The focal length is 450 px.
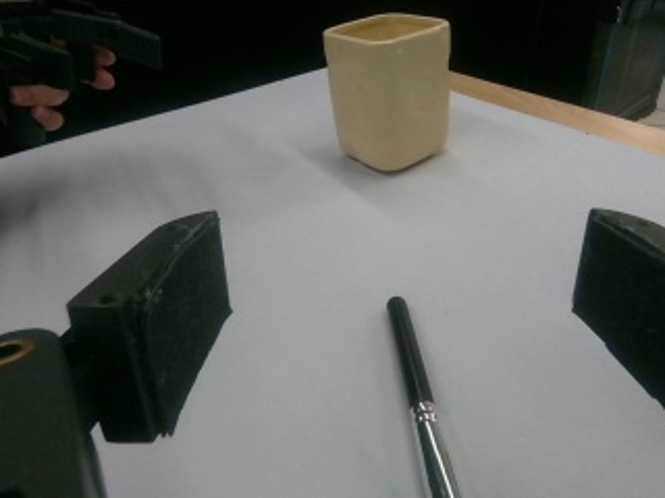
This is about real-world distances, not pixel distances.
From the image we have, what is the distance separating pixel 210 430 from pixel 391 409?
85 mm

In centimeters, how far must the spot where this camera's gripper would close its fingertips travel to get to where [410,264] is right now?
18.3

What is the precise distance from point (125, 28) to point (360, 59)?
0.577ft

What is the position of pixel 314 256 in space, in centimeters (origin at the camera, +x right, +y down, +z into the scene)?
(-1.1, 0.5, 31.4)

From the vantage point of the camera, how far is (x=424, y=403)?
0.20 m

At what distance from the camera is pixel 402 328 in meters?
0.24

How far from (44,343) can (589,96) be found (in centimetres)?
181.1

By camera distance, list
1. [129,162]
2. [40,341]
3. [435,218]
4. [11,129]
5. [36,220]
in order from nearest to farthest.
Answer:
[40,341] < [435,218] < [11,129] < [36,220] < [129,162]

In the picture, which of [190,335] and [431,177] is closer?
[190,335]

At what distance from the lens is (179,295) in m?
0.08

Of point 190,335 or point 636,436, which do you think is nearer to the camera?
point 190,335

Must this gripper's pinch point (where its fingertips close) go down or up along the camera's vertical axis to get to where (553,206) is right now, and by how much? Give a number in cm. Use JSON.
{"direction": "up", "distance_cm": 3.8}

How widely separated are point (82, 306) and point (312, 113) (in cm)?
49.9

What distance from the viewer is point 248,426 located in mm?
215

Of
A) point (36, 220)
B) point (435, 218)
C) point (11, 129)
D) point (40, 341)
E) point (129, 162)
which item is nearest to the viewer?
point (40, 341)

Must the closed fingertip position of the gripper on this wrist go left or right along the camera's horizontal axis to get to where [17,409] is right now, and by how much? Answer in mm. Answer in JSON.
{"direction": "left", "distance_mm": 54}

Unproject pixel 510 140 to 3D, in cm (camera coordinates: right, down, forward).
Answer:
(17.0, -10.4, 41.7)

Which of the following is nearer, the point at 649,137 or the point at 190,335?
the point at 190,335

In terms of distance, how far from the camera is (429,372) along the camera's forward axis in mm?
222

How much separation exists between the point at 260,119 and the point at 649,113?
2.15 meters

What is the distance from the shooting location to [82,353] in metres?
0.07

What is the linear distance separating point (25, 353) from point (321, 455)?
157mm

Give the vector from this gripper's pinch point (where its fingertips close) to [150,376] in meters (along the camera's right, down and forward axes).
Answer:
(-0.046, 0.013, -0.040)

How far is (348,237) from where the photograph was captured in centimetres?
32.7

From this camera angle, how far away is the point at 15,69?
0.29 metres

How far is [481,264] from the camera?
0.28 m

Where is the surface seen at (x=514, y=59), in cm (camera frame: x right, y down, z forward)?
(56.1, -58.6, 134.2)
